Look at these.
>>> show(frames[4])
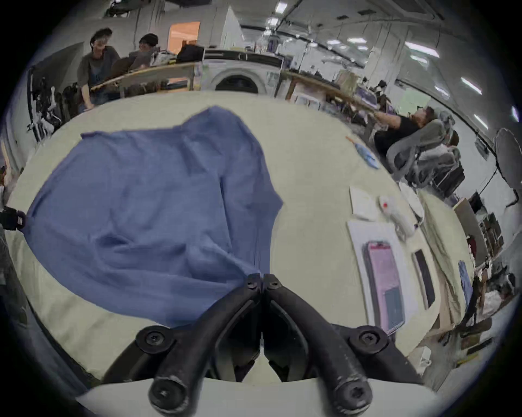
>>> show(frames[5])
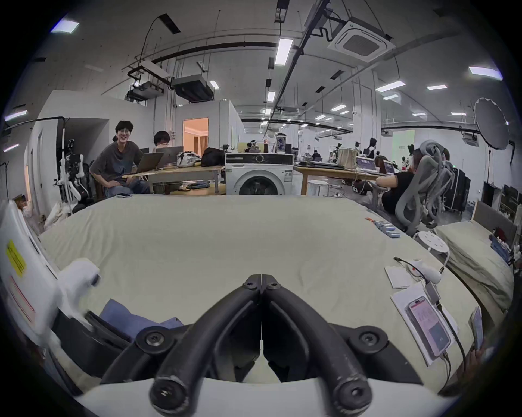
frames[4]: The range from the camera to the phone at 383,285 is 0.173 metres.
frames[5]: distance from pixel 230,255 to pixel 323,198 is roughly 0.826 metres
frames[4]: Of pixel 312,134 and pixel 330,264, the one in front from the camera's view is pixel 330,264.
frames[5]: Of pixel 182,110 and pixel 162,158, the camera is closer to pixel 162,158.
